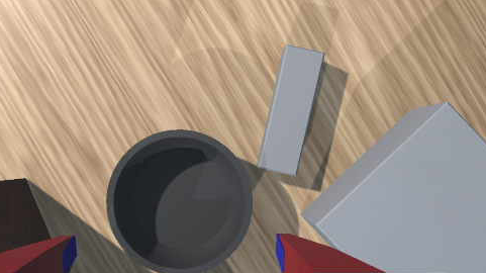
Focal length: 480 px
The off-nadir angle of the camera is 4°.
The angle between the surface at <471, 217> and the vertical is 90°.
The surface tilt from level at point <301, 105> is 0°.
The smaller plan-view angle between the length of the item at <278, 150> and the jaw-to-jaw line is 77°.
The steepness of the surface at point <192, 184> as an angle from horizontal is 0°.
